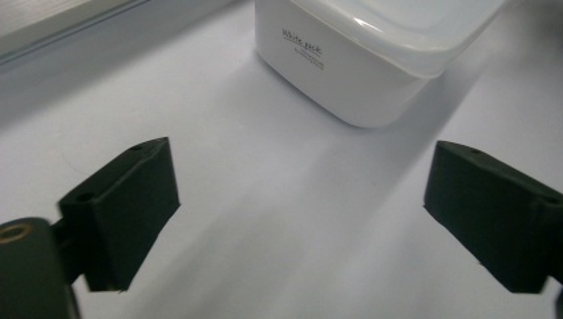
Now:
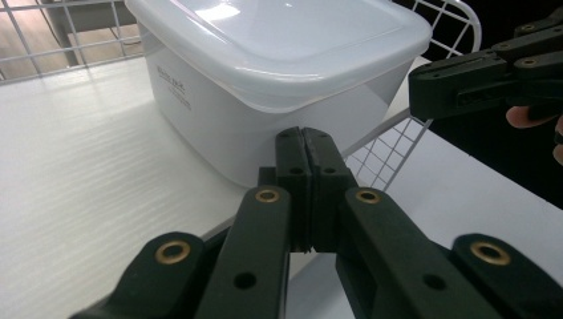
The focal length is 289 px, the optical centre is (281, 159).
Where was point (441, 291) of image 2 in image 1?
on the gripper
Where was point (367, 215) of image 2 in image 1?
on the gripper
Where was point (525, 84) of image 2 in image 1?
out of view
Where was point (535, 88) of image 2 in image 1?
out of view
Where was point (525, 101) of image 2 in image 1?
moved
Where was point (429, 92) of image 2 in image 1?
moved
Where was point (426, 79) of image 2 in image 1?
moved
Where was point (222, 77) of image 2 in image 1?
moved
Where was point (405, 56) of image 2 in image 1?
moved
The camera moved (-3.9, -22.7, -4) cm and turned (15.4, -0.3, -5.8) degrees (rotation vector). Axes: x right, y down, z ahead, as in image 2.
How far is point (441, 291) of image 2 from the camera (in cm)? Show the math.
Match in image 1: it moves with the camera, so can't triangulate
Depth by eye ≈ 4.7 cm
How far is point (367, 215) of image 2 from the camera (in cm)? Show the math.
Match in image 1: it moves with the camera, so can't triangulate
Depth by eye ≈ 6.8 cm
